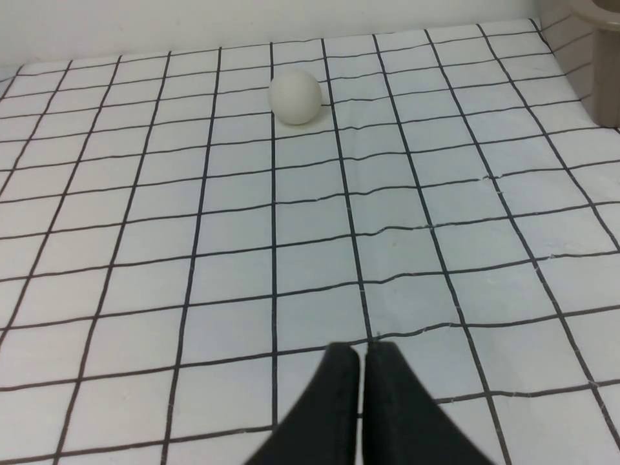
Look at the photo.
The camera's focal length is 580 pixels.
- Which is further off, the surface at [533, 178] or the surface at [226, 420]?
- the surface at [533, 178]
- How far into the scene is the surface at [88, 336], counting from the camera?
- 12.1 inches
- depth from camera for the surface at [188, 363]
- 11.4 inches
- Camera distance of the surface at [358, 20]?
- 21.2 inches
